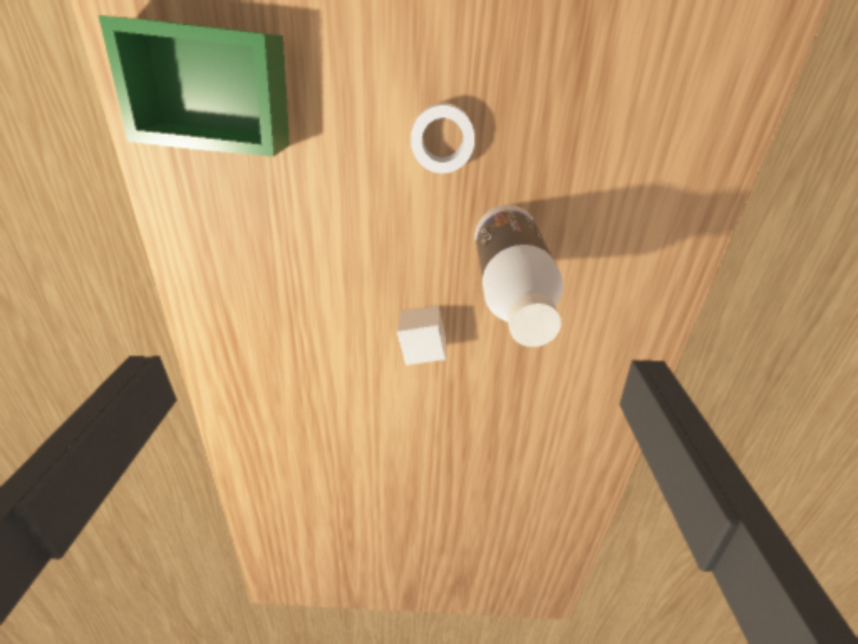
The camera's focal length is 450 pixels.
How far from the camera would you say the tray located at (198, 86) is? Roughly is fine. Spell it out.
Three hundred forty millimetres.

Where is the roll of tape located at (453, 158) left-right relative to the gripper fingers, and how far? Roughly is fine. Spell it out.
Right: twenty millimetres.

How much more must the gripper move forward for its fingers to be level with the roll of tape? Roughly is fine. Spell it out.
Two hundred eighty-four millimetres.

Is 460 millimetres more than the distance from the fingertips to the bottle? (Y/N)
Y.

